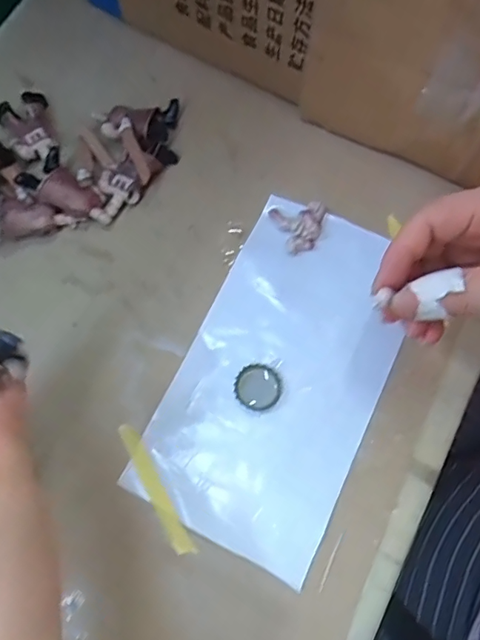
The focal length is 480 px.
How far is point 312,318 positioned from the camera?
0.32 metres

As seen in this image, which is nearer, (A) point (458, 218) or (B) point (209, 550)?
(A) point (458, 218)

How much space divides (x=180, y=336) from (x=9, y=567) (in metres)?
0.17

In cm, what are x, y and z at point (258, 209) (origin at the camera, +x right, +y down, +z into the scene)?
(1.3, -7.9, 34.5)

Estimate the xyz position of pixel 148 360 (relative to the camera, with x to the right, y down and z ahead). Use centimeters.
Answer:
(-5.9, 2.6, 31.0)

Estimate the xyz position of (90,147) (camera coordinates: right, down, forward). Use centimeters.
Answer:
(-10.8, -12.4, 34.6)

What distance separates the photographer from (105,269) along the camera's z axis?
1.078 ft

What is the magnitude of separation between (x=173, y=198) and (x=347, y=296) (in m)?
0.14

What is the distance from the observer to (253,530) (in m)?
0.28

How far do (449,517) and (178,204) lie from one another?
33.3 cm

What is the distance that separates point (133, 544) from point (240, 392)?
106mm

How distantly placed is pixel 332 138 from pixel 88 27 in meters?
0.22

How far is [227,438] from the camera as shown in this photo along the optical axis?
0.965 feet

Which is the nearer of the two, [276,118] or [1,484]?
[1,484]

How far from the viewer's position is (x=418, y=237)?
9.14 inches

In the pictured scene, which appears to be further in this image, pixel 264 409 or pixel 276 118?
pixel 276 118

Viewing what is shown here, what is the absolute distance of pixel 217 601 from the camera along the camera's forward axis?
269 millimetres

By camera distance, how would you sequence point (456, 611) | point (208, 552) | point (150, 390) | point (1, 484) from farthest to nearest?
1. point (456, 611)
2. point (150, 390)
3. point (208, 552)
4. point (1, 484)

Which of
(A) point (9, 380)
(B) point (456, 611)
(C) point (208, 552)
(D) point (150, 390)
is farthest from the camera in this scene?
(B) point (456, 611)

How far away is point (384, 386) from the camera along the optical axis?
0.30 meters

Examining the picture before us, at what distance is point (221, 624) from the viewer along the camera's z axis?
266 mm

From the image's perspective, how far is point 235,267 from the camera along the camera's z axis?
0.33 metres
